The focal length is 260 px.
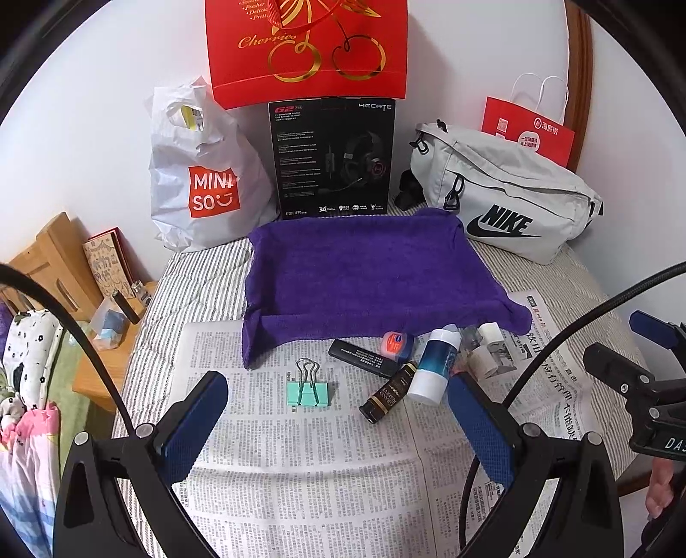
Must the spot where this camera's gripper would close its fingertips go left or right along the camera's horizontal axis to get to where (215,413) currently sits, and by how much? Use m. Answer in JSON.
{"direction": "left", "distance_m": 0.050}

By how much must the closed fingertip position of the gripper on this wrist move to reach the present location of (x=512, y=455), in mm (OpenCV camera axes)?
(52, 11, -76)

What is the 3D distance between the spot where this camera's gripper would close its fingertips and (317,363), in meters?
0.168

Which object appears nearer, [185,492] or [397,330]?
[185,492]

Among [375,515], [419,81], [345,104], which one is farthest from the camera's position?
[419,81]

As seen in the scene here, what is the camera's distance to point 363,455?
217 millimetres

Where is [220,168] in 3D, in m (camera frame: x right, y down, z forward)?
(-0.170, -0.186, 0.317)

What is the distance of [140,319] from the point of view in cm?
55.9

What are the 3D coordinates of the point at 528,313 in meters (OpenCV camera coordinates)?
(0.261, 0.021, 0.294)

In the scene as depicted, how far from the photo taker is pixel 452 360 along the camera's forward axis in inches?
9.71

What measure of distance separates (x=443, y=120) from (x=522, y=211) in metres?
0.270

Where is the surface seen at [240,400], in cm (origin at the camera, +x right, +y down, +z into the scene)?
(-10.8, 11.2, 25.8)

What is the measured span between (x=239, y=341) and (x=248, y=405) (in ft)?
0.284

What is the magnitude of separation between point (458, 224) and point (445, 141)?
0.484 feet

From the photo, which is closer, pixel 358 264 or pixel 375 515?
pixel 375 515

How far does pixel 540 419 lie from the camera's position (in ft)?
0.704

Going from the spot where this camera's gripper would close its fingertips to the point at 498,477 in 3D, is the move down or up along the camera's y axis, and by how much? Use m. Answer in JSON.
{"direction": "down", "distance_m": 0.021}

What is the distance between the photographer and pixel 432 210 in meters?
0.440

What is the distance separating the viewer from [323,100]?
0.332 metres

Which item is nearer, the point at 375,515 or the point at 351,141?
the point at 375,515

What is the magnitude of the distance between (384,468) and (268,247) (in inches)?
13.36

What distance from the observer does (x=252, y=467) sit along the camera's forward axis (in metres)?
0.206

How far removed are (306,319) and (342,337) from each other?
0.051 m

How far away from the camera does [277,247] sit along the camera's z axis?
41.1 cm

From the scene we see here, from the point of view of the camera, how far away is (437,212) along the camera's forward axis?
436 millimetres

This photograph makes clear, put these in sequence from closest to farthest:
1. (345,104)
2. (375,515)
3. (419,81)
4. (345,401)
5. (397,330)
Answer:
(375,515) → (345,401) → (397,330) → (345,104) → (419,81)

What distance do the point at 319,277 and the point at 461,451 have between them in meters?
0.292
